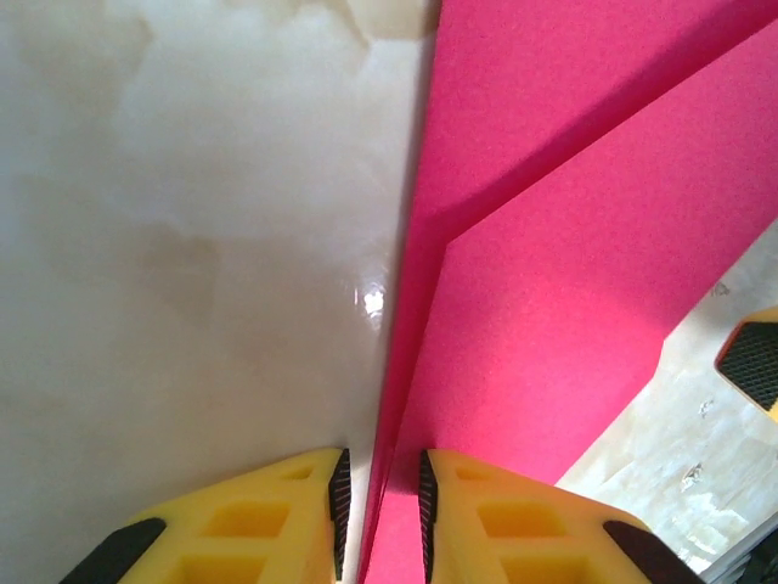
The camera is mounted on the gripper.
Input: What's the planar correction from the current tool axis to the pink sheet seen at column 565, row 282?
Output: 3.8 centimetres right, then 3.0 centimetres up.
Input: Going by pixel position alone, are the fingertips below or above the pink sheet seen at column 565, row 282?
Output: Below.
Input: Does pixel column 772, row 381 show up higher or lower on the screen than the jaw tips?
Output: Higher.
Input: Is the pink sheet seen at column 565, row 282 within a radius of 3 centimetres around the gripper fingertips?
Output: No.
